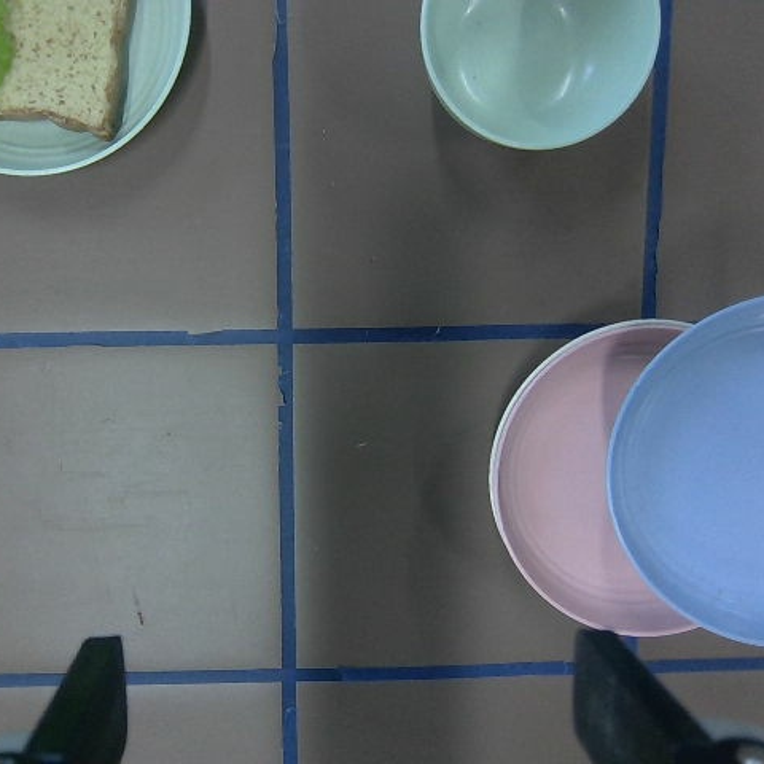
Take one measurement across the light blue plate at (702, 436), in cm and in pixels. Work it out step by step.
Physical size ≈ 18.8 cm
Edges: (700, 322), (700, 624)
Size in the image = 624 − 322 = 302 px
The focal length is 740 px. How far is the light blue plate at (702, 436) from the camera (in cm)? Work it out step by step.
Depth = focal length × physical size ÷ size in the image = 740 × 18.8 ÷ 302 = 46.1 cm
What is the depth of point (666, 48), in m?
0.469
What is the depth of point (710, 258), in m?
0.487
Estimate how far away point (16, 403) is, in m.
0.492
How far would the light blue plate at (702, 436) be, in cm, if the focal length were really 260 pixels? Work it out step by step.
Depth = focal length × physical size ÷ size in the image = 260 × 18.8 ÷ 302 = 16.2 cm
